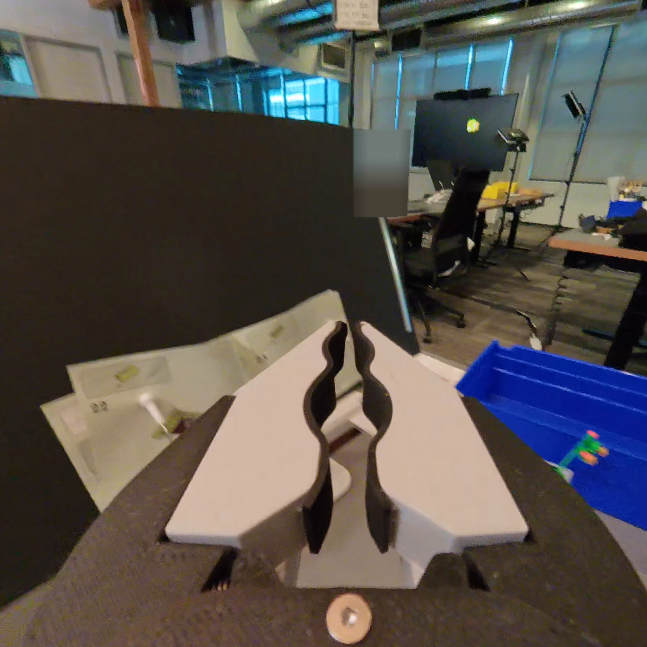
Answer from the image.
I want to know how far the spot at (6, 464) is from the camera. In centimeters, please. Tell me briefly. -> Along the camera's viewing axis, the spot at (6, 464) is 23 centimeters out.
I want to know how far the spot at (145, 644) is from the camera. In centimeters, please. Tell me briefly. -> Along the camera's viewing axis, the spot at (145, 644) is 5 centimeters out.
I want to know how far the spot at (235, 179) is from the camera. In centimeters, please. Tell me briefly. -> Along the camera's viewing axis, the spot at (235, 179) is 35 centimeters out.
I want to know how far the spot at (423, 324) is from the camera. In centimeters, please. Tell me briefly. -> Along the camera's viewing axis, the spot at (423, 324) is 250 centimeters out.
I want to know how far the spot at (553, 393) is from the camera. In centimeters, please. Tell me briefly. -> Along the camera's viewing axis, the spot at (553, 393) is 58 centimeters out.
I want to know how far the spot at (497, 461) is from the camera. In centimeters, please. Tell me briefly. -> Along the camera's viewing axis, the spot at (497, 461) is 7 centimeters out.
